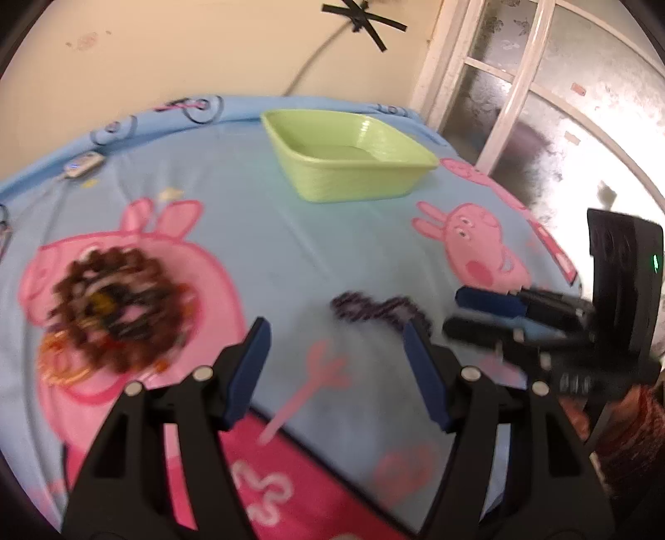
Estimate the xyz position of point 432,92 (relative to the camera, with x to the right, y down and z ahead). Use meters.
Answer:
(0.264, -0.464, 0.546)

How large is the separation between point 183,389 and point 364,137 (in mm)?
364

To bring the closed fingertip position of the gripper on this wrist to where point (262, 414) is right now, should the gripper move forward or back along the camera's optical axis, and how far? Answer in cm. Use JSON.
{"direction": "back", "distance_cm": 1.9}

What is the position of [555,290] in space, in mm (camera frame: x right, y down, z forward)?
(294, 35, 248)

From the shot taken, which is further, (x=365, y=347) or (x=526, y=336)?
(x=365, y=347)

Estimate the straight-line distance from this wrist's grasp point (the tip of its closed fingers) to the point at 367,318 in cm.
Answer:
4.0

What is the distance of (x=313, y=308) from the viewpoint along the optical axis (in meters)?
0.163

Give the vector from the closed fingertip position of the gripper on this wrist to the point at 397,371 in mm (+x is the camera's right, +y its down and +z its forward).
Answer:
(38, 31, 14)

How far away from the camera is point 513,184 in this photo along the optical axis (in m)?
0.478

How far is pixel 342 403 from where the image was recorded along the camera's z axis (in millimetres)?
125

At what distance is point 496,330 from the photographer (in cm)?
12.5

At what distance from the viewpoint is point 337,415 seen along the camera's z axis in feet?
0.393

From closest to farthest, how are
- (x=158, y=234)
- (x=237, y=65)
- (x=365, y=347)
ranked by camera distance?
(x=365, y=347)
(x=158, y=234)
(x=237, y=65)

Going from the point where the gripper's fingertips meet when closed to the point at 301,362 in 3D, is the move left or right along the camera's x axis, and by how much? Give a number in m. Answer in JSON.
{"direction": "left", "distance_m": 0.019}

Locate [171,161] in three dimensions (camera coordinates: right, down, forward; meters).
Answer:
(-0.202, -0.126, 0.249)

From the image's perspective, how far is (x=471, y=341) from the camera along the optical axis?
13.6 cm

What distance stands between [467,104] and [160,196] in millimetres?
699

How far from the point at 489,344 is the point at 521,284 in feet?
0.543

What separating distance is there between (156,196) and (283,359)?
0.203 metres

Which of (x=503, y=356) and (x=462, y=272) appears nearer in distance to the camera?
(x=503, y=356)

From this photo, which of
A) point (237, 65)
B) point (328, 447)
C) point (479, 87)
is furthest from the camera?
point (479, 87)

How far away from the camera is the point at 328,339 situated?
150 mm

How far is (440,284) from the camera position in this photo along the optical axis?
0.203 metres

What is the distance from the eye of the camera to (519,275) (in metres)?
0.242

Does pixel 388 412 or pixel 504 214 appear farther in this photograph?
pixel 504 214

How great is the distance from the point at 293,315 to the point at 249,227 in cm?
8.7

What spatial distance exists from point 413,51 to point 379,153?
42.5 centimetres
